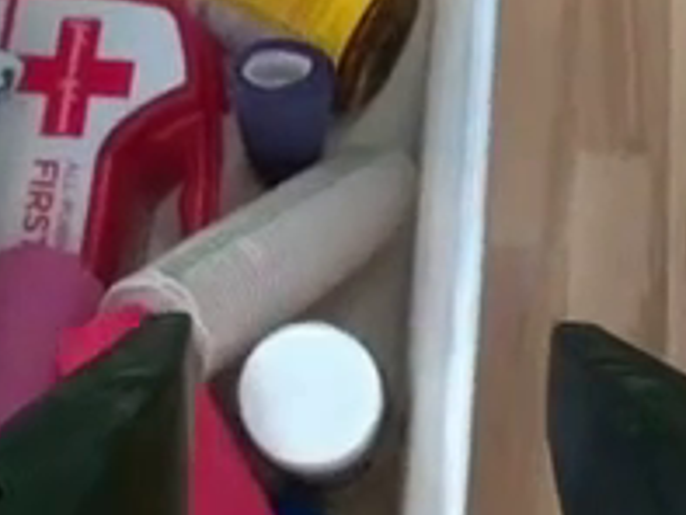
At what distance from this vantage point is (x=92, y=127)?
18.22 inches

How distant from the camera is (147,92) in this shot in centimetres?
46.8

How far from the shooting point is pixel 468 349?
0.29m

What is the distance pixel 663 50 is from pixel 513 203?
110 mm

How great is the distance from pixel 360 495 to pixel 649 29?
277mm

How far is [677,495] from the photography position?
0.08 metres

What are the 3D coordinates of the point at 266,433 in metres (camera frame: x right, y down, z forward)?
(-0.027, 0.060, 0.394)

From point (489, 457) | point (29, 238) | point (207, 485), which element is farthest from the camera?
point (489, 457)

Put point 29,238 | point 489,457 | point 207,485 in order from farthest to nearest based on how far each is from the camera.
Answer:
1. point 489,457
2. point 29,238
3. point 207,485

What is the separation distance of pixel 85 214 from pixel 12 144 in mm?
45

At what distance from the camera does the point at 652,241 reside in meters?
0.53

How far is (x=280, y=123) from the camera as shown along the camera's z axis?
0.47 metres

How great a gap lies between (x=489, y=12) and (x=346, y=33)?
0.16 m

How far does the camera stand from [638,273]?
0.53 metres

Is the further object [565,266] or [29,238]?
[565,266]

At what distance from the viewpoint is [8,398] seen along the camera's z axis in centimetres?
39.1

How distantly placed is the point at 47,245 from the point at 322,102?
127 millimetres

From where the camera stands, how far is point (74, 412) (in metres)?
0.08

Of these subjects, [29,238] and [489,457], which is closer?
[29,238]

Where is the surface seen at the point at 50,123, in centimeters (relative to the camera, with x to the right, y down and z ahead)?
(-12.3, -5.6, 46.3)

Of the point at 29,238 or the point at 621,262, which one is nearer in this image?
the point at 29,238

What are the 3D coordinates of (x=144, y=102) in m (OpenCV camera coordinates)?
(-0.084, -0.065, 0.466)

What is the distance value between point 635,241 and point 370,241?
0.13 m
